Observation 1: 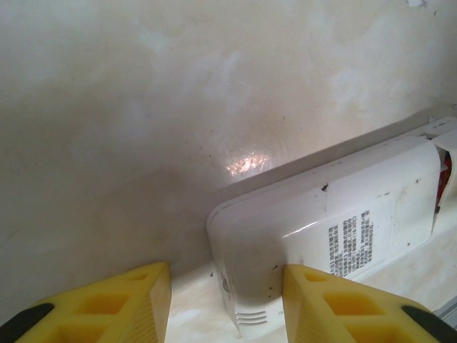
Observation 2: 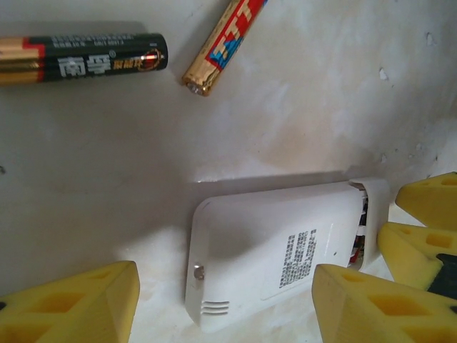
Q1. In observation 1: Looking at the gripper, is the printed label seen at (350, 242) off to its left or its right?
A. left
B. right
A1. B

